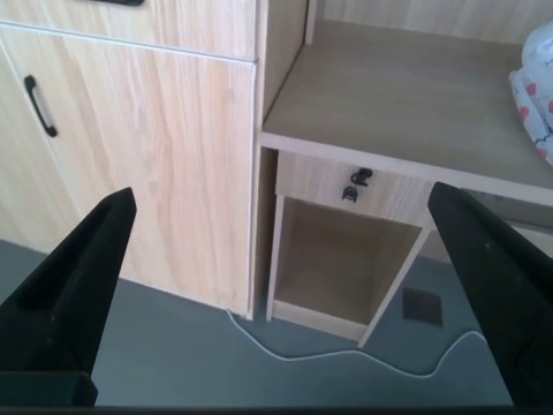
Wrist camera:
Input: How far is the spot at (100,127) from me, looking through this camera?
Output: About 67.7 centimeters.
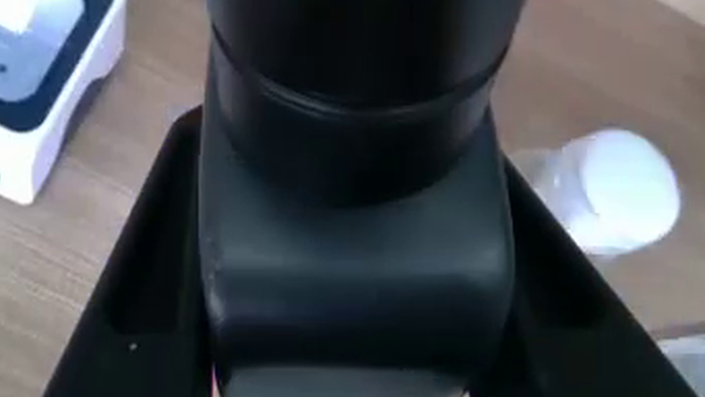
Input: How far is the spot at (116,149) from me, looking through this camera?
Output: About 36.3 centimeters.
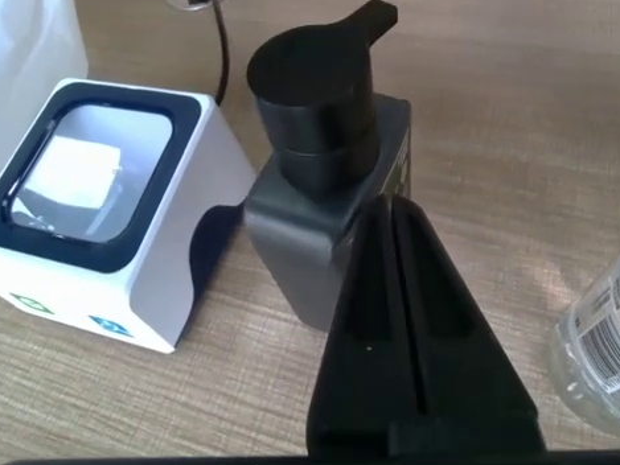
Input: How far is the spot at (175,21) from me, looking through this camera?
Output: About 35.3 centimeters.
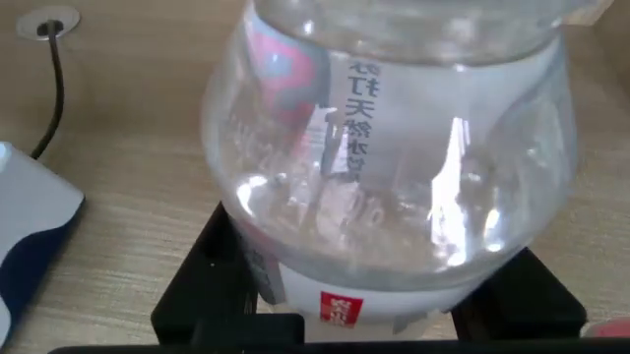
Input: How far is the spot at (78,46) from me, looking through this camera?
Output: About 32.1 centimeters.
